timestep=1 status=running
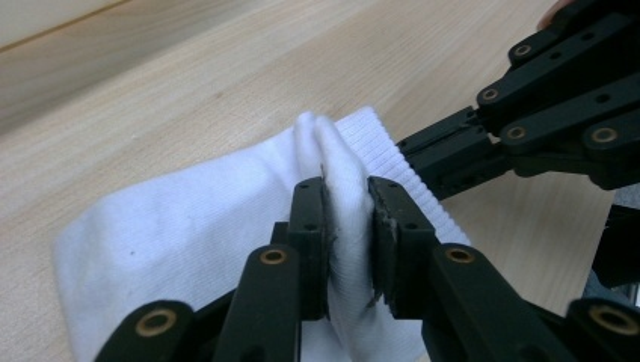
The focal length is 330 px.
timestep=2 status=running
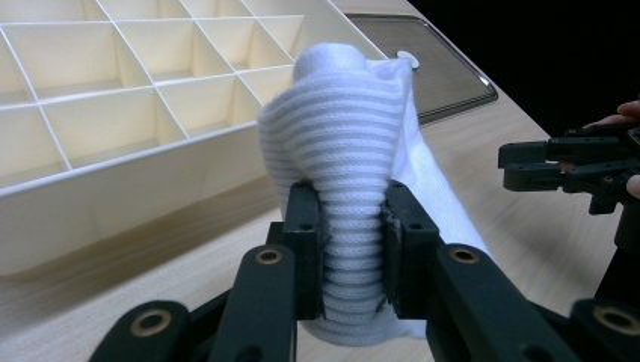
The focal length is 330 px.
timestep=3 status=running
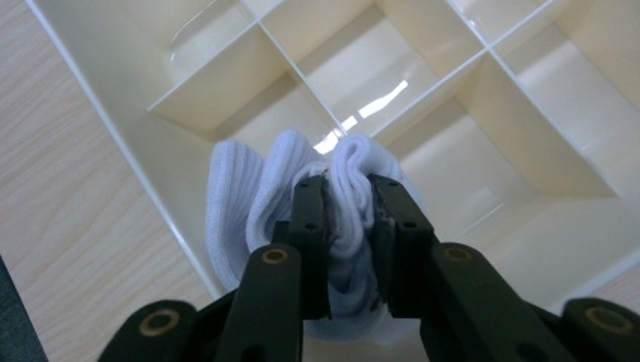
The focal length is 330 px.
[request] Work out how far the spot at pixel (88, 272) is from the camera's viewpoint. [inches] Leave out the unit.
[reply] 7.3
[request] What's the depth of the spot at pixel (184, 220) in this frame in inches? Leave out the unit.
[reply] 4.0
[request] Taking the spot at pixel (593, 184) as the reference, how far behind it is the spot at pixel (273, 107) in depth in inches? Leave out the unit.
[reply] 2.4
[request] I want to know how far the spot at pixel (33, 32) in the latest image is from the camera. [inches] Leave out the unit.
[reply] 8.0
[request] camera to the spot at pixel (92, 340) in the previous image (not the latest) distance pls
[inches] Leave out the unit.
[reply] 6.1
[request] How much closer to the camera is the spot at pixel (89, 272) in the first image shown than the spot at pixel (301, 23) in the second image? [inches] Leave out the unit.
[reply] 8.5
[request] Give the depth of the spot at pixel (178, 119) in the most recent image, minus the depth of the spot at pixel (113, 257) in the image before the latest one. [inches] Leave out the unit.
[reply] -1.1
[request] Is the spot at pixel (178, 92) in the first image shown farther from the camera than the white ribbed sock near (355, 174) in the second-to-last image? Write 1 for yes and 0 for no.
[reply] 1
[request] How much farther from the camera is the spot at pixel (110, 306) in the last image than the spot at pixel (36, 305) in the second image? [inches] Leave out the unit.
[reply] 1.1
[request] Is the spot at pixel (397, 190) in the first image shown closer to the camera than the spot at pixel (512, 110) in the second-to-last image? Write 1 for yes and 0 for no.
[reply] 1
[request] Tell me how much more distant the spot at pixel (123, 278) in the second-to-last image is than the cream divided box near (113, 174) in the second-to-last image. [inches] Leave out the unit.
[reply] 1.6
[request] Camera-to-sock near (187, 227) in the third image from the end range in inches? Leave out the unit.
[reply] 3.8
